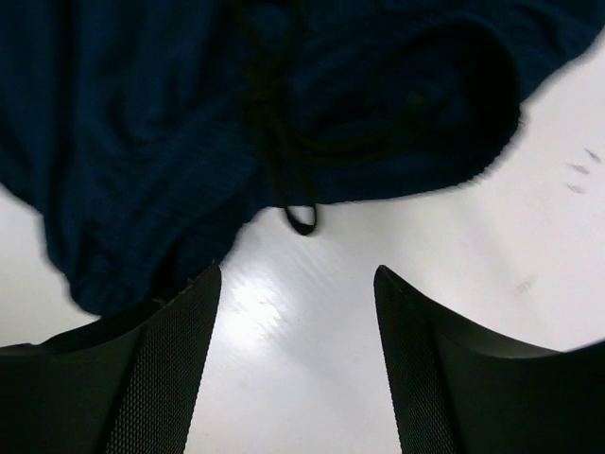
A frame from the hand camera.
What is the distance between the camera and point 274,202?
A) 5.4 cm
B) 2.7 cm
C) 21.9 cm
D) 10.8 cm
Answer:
C
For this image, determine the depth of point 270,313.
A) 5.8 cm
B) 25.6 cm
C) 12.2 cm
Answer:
B
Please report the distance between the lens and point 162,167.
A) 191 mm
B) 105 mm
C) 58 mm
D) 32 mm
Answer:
A
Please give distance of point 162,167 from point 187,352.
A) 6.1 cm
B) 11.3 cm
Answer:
B
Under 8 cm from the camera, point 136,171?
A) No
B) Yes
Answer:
A
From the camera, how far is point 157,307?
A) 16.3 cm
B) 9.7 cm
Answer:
B
